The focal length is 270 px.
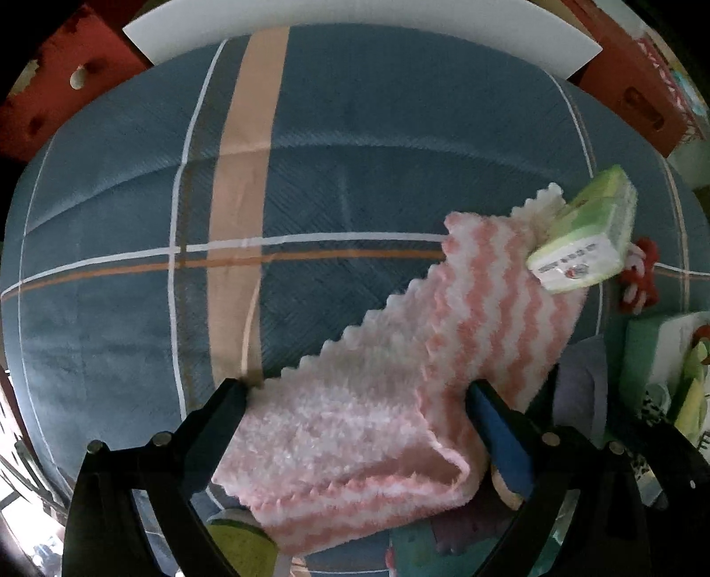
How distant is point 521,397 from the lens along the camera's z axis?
0.345 ft

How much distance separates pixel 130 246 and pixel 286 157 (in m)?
0.090

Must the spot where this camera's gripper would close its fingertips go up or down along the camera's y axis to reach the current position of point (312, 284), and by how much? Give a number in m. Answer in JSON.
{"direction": "up", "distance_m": 0.043}

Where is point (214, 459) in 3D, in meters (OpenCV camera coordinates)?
(-0.049, 0.054, 0.075)

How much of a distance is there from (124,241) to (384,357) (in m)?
0.140

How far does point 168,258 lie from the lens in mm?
103

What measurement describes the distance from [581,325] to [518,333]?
60 millimetres

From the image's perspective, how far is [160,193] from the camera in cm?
10.1

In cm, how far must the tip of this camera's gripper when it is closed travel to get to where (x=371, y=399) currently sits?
2.9

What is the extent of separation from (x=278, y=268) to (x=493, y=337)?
92mm

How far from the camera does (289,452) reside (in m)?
0.105

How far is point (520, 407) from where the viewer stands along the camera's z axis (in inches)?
4.16

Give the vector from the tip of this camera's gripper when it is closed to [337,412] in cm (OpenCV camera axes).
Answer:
(-0.6, 0.8, -2.8)

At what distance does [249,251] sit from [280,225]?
17 mm

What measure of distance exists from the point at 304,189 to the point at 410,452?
118 mm

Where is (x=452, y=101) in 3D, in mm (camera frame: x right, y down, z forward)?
(51, -106, 105)

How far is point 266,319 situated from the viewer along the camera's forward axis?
0.352ft

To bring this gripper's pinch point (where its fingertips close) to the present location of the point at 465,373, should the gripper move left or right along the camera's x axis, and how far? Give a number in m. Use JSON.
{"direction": "right", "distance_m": 0.045}

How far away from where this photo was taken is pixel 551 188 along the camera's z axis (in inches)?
4.22

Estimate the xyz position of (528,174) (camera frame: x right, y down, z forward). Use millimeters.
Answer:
(91, -68, 108)

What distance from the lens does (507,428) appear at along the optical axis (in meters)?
0.072

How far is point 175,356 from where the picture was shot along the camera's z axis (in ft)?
0.347
